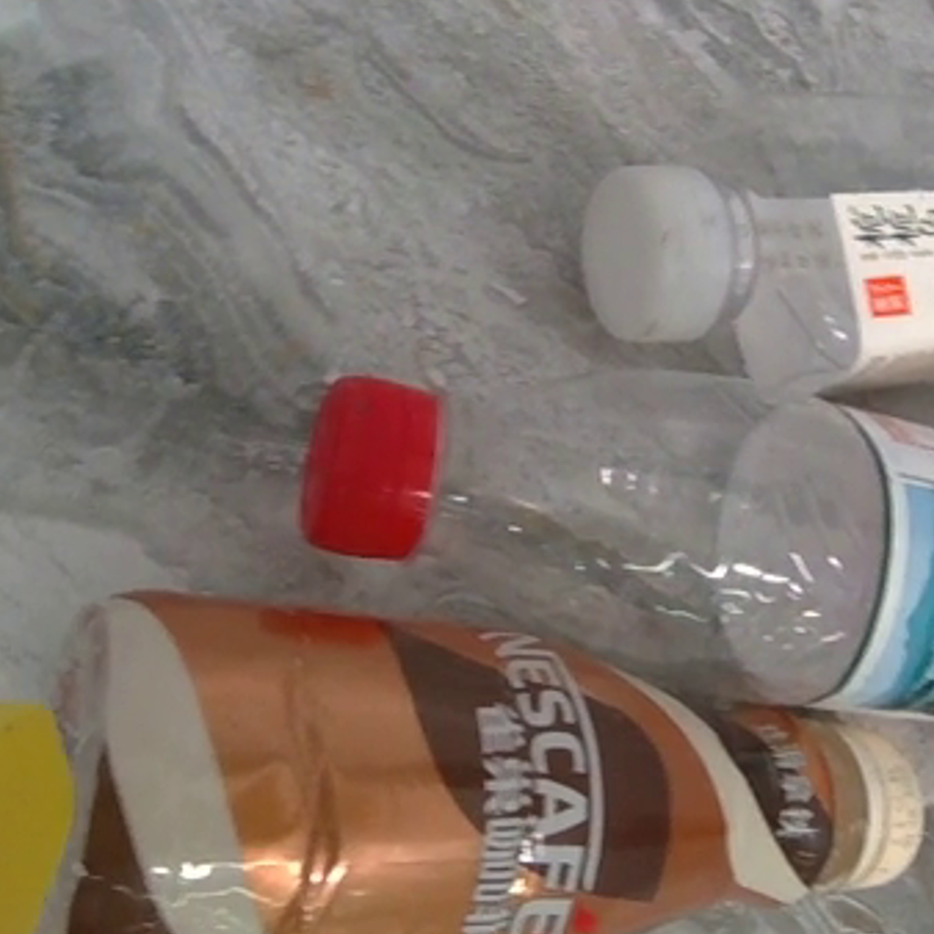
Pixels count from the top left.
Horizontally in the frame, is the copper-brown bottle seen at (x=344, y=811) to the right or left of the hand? left
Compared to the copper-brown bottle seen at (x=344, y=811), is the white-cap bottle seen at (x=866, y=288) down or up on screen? up
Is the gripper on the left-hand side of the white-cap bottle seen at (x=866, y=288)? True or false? true
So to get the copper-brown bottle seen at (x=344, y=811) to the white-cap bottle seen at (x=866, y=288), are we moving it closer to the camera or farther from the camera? farther
